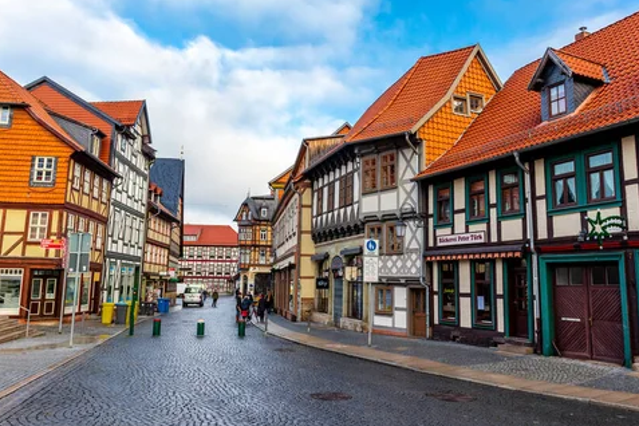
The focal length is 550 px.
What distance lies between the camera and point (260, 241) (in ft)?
255

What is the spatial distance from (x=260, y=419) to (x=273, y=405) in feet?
3.46

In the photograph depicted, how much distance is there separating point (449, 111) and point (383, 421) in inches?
649

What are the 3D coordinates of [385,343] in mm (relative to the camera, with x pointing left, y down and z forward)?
(-2337, 4619, 19348)

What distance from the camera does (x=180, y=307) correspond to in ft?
201

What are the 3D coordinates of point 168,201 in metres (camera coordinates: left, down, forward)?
(16.86, -1.30, 61.98)

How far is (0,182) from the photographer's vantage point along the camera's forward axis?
2745 centimetres

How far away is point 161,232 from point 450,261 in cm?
4046

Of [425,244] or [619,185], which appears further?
[425,244]

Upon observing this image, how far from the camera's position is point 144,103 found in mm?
41331

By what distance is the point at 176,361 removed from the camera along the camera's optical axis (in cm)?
1527

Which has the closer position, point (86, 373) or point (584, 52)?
point (86, 373)

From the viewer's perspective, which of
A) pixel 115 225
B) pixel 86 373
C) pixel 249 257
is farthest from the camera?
pixel 249 257

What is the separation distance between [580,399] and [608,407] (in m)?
0.53

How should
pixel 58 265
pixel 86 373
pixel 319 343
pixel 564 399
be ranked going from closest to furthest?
pixel 564 399, pixel 86 373, pixel 319 343, pixel 58 265

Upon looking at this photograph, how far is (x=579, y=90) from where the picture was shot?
15.9 meters

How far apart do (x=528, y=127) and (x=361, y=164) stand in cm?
812

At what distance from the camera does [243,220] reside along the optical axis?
262 feet

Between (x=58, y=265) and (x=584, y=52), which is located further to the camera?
(x=58, y=265)

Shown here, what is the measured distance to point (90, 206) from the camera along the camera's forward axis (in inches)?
1251

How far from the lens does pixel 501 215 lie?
17374mm

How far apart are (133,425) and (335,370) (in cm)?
642

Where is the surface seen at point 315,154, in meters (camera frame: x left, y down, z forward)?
(0.20, -3.24, 30.24)
